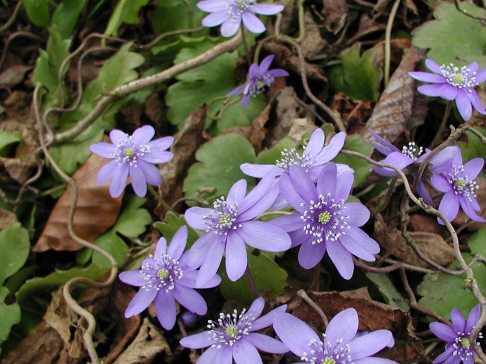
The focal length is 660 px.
does the camera sit more than 100 millimetres from pixel (110, 77)
Options: No | Yes
Answer: Yes
So how far away from us is the dry brown leaf at (85, 211) in this picture?
Options: 142 millimetres | 211 millimetres
Answer: 211 millimetres
How far away does the green leaf at (480, 45) sit from the point where this was shot?
Options: 213 millimetres | 398 millimetres
Answer: 213 millimetres
Any idea how far the green leaf at (480, 45) is from the dry stick at (71, 282)?
Options: 216 millimetres | 145 millimetres
Answer: 145 millimetres
please estimate depth for pixel (15, 270)
Options: 197 millimetres | 96 millimetres
Answer: 197 millimetres
